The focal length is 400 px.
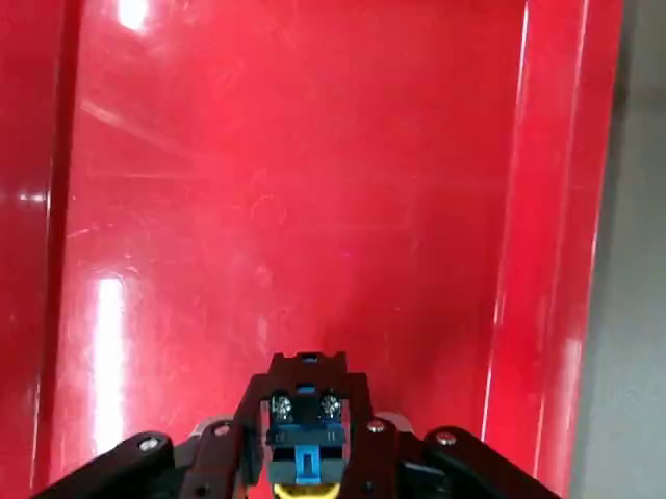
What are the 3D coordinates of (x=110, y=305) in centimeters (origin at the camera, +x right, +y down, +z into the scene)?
(-10.8, 2.6, 19.4)

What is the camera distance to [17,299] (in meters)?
0.185

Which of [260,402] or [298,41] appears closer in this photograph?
[260,402]

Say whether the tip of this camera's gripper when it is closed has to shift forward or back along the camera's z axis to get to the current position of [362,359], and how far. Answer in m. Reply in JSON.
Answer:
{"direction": "forward", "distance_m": 0.030}

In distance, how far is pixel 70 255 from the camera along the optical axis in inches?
7.65

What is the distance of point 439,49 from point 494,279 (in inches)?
4.20

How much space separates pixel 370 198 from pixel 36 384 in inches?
7.26

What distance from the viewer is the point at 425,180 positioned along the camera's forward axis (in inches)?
7.19

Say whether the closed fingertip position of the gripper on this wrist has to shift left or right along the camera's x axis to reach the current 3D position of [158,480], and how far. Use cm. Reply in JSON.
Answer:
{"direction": "left", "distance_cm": 3.5}

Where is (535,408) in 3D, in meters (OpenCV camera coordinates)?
(0.080, 0.062, 0.159)

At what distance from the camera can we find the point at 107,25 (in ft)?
0.626

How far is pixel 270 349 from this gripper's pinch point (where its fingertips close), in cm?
4.1

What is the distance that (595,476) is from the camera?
0.601ft

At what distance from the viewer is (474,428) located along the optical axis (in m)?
0.183

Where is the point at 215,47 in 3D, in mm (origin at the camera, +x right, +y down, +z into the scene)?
(-56, -96, 188)

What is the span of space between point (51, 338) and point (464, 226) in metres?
0.204

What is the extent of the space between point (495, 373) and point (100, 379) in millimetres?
187

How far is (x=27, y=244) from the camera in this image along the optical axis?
7.34 inches

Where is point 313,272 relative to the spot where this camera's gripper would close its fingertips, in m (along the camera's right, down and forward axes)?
(-0.001, -0.045, 0.032)

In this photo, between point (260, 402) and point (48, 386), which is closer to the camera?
point (260, 402)

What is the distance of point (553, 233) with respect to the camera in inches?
6.17

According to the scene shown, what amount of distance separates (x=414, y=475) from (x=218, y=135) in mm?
160

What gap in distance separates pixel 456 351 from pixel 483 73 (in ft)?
0.414

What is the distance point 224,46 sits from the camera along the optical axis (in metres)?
0.188

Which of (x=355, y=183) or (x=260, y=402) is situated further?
(x=355, y=183)
